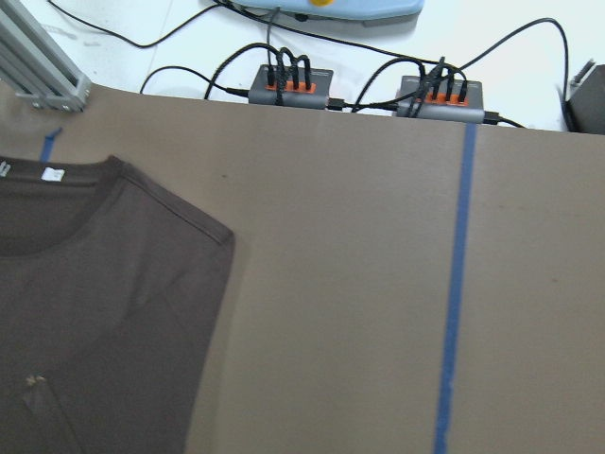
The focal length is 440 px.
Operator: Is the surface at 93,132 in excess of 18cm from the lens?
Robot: yes
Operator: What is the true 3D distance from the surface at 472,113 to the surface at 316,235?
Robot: It's about 23.9cm.
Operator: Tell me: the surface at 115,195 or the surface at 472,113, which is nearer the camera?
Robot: The surface at 115,195 is in front.
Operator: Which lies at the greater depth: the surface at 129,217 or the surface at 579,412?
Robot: The farther one is the surface at 129,217.
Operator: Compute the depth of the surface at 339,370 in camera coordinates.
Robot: It's about 34.5cm away.
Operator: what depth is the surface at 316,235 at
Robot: 38.1cm.
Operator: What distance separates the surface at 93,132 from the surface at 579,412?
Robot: The distance is about 48.5cm.
